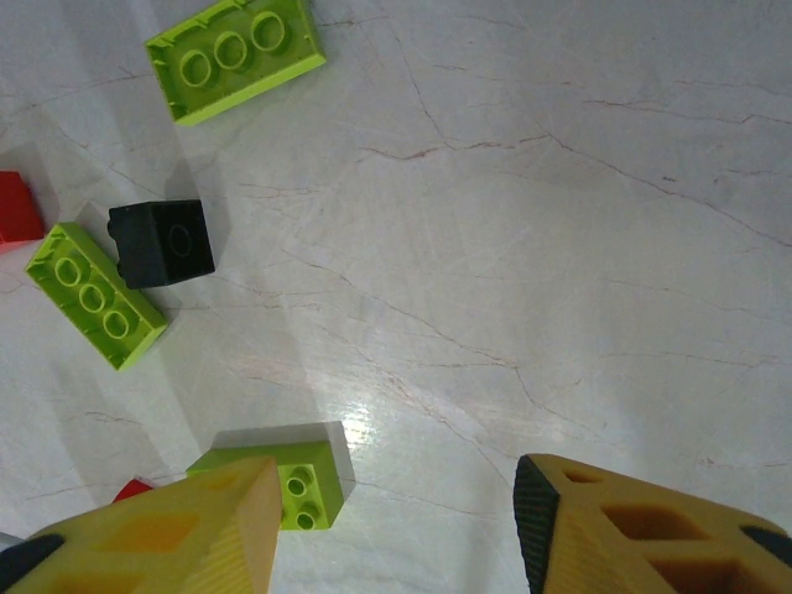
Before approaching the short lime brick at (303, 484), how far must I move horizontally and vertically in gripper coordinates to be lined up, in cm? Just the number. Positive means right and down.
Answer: (-3.7, 8.2)
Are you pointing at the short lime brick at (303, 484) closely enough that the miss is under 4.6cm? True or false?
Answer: false
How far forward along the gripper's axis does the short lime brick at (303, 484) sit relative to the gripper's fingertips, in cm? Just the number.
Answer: 7.5
